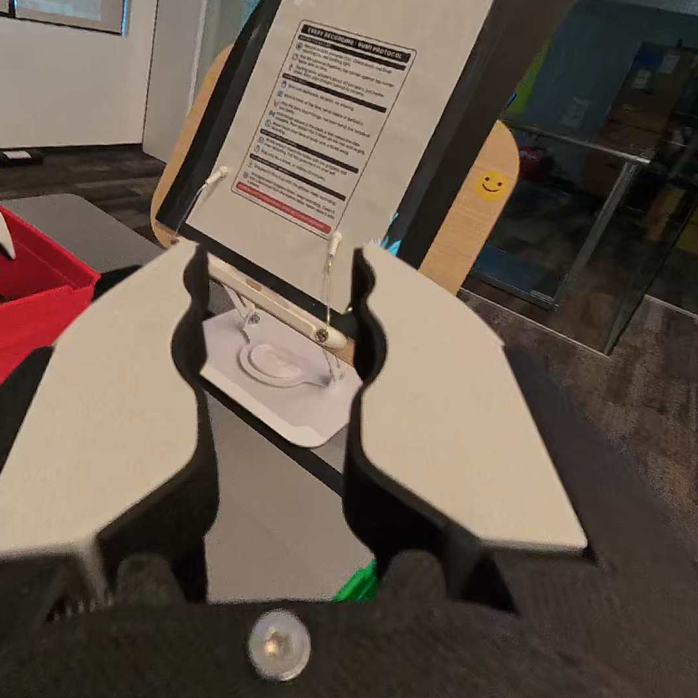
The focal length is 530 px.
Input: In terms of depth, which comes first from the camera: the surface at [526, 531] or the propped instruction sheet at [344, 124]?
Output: surface at [526, 531]
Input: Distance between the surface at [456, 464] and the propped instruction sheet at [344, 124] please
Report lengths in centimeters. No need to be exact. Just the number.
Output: 44
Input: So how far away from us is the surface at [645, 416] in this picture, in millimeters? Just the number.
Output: 2356
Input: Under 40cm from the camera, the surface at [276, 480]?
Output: no
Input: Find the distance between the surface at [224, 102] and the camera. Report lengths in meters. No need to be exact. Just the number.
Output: 0.51
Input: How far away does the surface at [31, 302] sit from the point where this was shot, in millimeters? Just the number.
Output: 443
